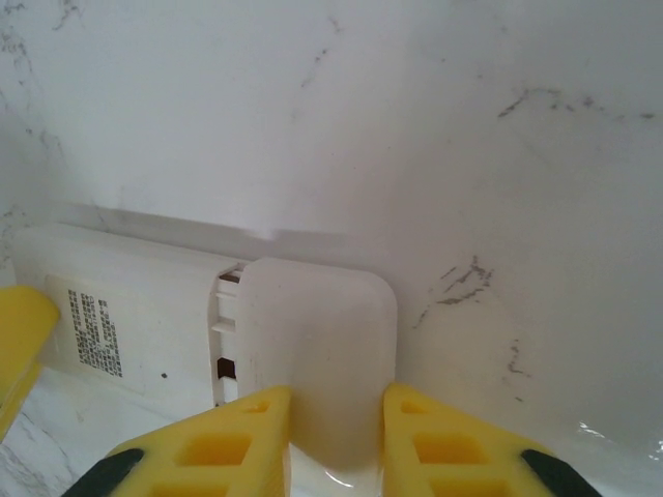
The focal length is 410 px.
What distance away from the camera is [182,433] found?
69mm

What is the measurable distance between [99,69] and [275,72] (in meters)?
0.063

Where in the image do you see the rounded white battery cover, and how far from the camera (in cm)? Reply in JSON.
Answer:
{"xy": [321, 331], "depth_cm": 9.0}

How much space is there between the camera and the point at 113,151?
0.127 metres

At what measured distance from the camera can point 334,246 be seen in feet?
0.326

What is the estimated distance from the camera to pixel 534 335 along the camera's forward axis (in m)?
0.083

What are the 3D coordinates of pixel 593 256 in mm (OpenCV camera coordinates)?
(49, 1, 75)

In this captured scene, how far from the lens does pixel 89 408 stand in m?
0.169

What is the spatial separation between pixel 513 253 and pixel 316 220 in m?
0.045

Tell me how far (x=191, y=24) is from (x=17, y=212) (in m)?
0.114

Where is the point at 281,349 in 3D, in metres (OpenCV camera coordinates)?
(-0.011, 0.022, 0.094)

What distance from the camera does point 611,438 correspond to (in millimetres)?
81

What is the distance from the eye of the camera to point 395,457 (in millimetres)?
62

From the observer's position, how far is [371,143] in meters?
0.089

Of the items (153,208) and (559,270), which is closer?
(559,270)

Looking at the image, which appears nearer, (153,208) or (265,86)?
(265,86)

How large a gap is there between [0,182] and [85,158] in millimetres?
57

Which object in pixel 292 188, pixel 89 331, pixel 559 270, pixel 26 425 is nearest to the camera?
pixel 559 270
